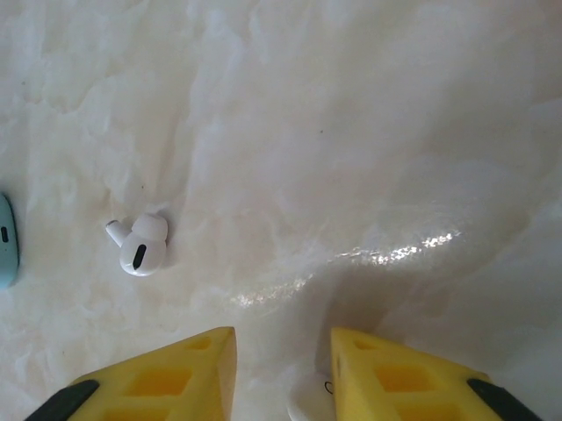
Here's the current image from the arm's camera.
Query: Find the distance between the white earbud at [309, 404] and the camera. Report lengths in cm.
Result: 10.4 cm or so.
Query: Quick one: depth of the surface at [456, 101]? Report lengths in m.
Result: Roughly 0.081 m.
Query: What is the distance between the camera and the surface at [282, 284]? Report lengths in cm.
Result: That's 10.6 cm.
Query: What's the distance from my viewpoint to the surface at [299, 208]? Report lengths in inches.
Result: The camera is 4.0 in from the surface at [299, 208].
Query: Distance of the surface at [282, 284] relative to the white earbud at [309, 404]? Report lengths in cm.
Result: Looks like 3.7 cm.
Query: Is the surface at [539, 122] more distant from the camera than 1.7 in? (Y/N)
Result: Y
